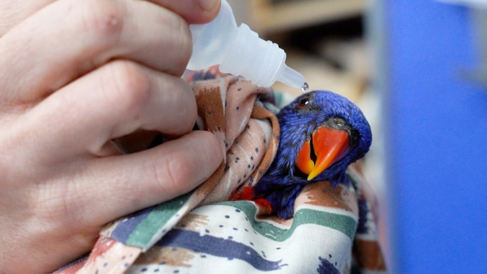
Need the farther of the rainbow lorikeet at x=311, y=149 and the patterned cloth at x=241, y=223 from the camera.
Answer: rainbow lorikeet
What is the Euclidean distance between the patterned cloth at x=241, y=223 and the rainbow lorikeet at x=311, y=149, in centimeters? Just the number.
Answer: 5
